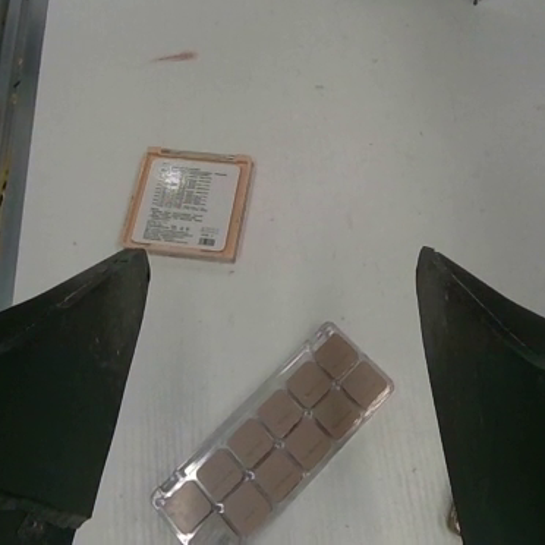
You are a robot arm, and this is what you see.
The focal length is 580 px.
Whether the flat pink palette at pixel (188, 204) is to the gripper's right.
No
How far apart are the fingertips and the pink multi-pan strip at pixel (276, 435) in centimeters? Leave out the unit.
18.0
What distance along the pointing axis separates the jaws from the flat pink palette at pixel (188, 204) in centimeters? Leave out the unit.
14.2
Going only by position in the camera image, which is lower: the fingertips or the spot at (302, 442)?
The spot at (302, 442)
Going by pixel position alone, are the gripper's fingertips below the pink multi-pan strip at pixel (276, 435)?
No
